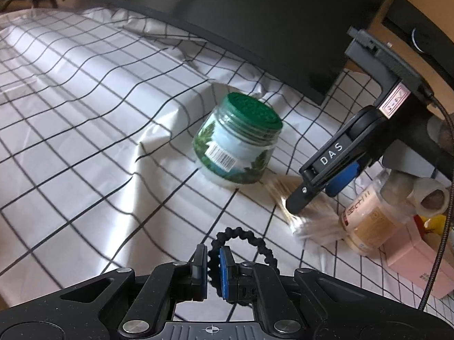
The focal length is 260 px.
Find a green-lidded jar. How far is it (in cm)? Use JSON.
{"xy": [240, 138], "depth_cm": 22.7}
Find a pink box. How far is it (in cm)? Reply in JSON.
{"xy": [422, 265], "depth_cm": 29.3}
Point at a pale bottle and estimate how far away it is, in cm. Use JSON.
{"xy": [368, 221], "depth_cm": 26.8}
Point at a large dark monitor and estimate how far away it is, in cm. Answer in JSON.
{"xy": [244, 15], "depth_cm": 34.1}
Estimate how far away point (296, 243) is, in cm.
25.4
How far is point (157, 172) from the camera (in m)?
0.24
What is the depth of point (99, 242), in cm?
17.1
